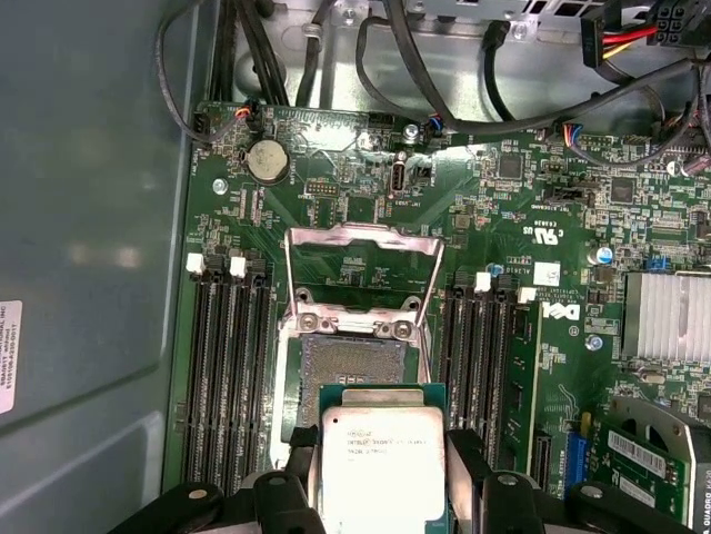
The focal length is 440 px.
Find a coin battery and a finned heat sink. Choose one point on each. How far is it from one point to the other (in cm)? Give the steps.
Coin battery: pixel (267, 162), depth ≈ 21.9 cm
Finned heat sink: pixel (667, 316), depth ≈ 20.9 cm
Difference across the image ≈ 20.8 cm
Depth difference = 21.9 − 20.9 = 1.0 cm
Total distance = √(difference across the image² + depth difference²) = √(20.8² + 1.0²) = 20.8 cm
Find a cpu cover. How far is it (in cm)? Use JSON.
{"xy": [361, 231], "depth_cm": 16.7}
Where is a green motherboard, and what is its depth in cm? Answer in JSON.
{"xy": [332, 188], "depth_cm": 22.3}
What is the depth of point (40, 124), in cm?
12.0
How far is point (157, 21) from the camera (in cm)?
18.1
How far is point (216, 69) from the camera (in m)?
0.238
